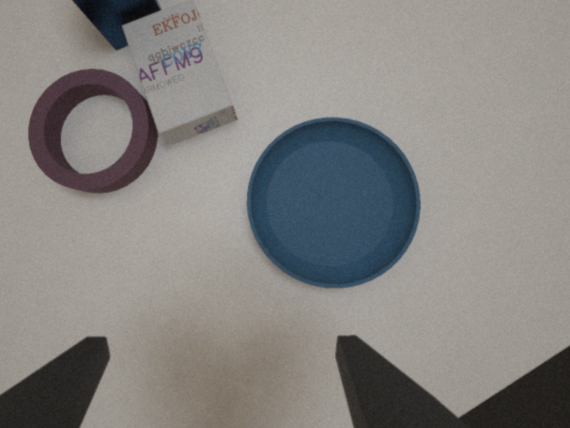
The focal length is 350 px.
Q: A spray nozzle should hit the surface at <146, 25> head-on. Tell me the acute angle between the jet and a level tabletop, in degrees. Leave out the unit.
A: 90
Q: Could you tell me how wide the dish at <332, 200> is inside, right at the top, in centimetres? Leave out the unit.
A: 12.8
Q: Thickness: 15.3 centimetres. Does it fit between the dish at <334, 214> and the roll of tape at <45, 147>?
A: No
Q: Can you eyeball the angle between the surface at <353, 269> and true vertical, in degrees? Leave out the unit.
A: 50
